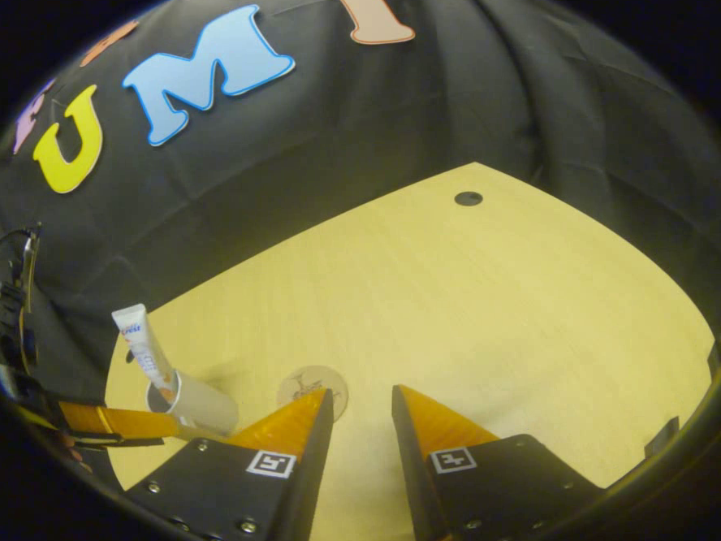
Not the pixel distance, the real one: how far is the coaster at <306, 383> from the cup at <196, 405>? Roughly is fine.

Straight line: 14 cm.

In this picture, how far from the camera is the coaster at <306, 383>? Roughly is fine.

It's about 28 cm away.

What distance separates the cup at <196, 405> from the camera? Roughly is fine.

It's about 21 cm away.

Between the spot at pixel <238, 404> and the spot at pixel <455, 195>, how far is it? Roughly is fine.

That's roughly 56 cm.

depth from camera for the spot at pixel <231, 182>
Roughly is fine.

Somewhere near 48 cm.

